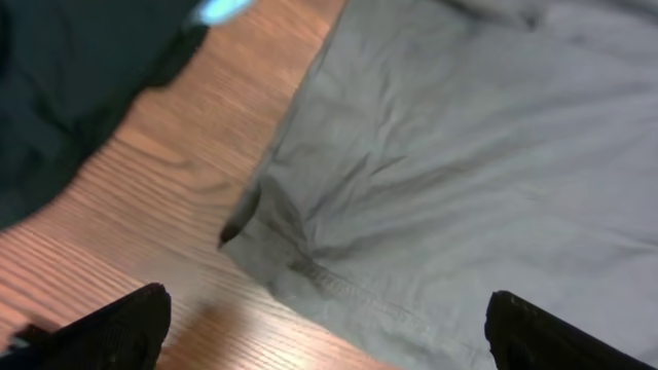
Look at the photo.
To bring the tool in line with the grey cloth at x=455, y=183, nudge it right.
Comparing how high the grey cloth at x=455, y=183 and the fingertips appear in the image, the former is higher.
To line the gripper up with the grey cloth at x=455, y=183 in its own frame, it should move 4 in right and 2 in down.
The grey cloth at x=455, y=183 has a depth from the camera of 12 in.
